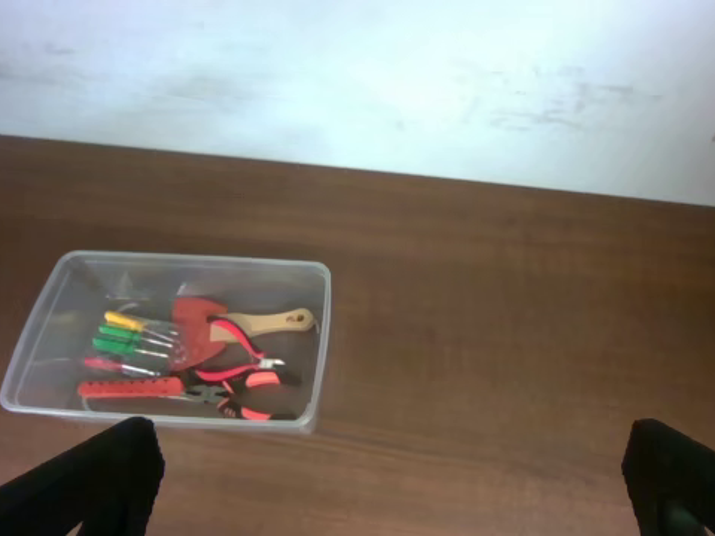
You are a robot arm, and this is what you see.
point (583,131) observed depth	0.638 m
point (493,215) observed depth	0.711 m
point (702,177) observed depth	0.670 m
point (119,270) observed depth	0.594 m
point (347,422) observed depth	0.566 m
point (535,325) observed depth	0.618 m
